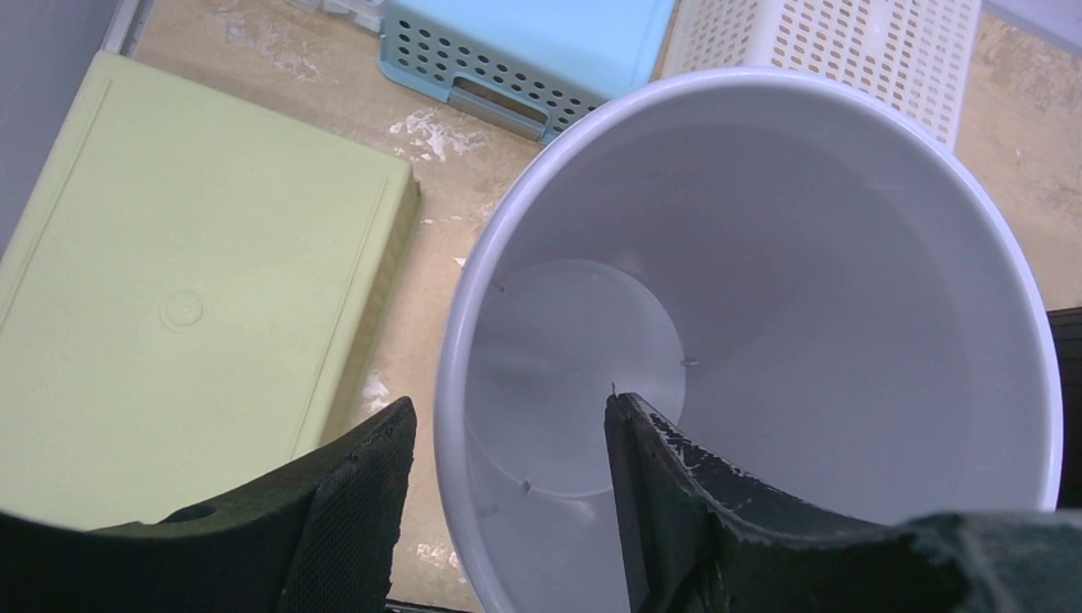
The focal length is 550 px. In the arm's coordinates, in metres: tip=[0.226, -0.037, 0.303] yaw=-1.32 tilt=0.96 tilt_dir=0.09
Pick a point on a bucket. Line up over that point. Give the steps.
Bucket: at (745, 258)
Where the gripper would land: (459, 386)
Error right in the picture ≈ 0.168 m
Error up in the picture ≈ 0.079 m
Picture right, in the arm's axes = (cos(yaw), sin(yaw)) = (cos(-1.32), sin(-1.32)) = (0.248, -0.969)
Picture up, in the arm's axes = (-sin(yaw), cos(yaw)) = (0.969, 0.248)
Move = error right × picture right + error up × picture up = 0.168 × (0.248, -0.969) + 0.079 × (0.969, 0.248) = (0.118, -0.143) m
Target = tip + move = (0.226, -0.037) + (0.118, -0.143) = (0.344, -0.180) m
Distance to move = √(0.118² + (-0.143)²) = 0.185 m
Lined up before the move (within 0.02 m)? 0.185 ≥ 0.02, so no
